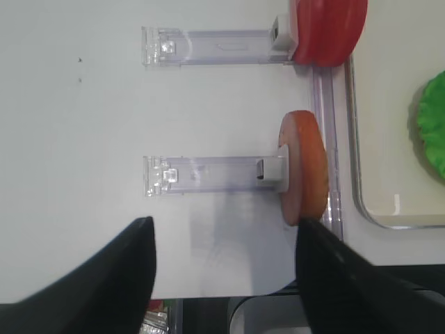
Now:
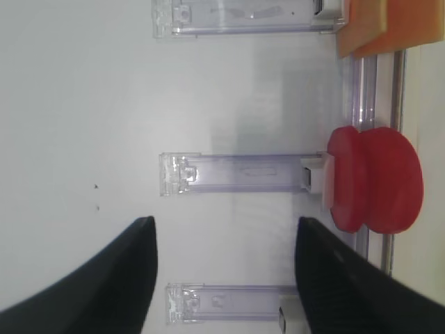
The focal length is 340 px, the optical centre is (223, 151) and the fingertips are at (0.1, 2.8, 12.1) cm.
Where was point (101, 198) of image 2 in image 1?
[85, 71]
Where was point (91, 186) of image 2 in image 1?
[76, 60]
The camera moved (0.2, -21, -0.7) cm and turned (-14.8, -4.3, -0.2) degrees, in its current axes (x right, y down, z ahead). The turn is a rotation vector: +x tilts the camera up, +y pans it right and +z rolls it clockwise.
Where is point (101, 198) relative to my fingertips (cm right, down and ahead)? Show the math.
Match in image 1: (85, 71)
Lens distortion: small
Corrected for the turn = (85, 71) rotated by (14.8, 4.3, 0.2) degrees = (102, -27)
Shift in y = -27 - 198 = -225 px
Pixels from centre = -27 - 151 = -178 px
Depth = (focal length × move down - pixels from centre × move ahead) / shift = (340 × (-21) - (-178) × (-0.7)) / (-225) = (-7140 - 124.6) / (-225) = -7264.6 / (-225) = 32.3 cm
Right of the camera = (x - centre x) × depth / focal length = (101 - 223) × 32.3 / 340 = -11.6 cm
Down from the camera = (y - centre y) × depth / focal length = (198 - 151) × 32.3 / 340 = 4.5 cm
From the fingertips = (right, down, depth) - fingertips = (-11.6, 4.5, 32.3) - (0.1, 2.8, 12.1) = (-11.7, 1.7, 20.2) cm
Between the fingers? no
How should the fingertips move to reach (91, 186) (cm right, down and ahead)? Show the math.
Match in image 1: (76, 60)
Lens distortion: small
Corrected for the turn = (76, 60) rotated by (14.8, 4.3, 0.2) degrees = (92, -39)
Shift in y = -39 - 186 = -225 px
Pixels from centre = -39 - 151 = -190 px
Depth = (focal length × move down - pixels from centre × move ahead) / shift = (340 × (-21) - (-190) × (-0.7)) / (-225) = (-7140 - 133) / (-225) = -7273 / (-225) = 32.3 cm
Right of the camera = (x - centre x) × depth / focal length = (91 - 223) × 32.3 / 340 = -12.5 cm
Down from the camera = (y - centre y) × depth / focal length = (186 - 151) × 32.3 / 340 = 3.3 cm
From the fingertips = (right, down, depth) - fingertips = (-12.5, 3.3, 32.3) - (0.1, 2.8, 12.1) = (-12.6, 0.5, 20.2) cm
Between the fingers? no
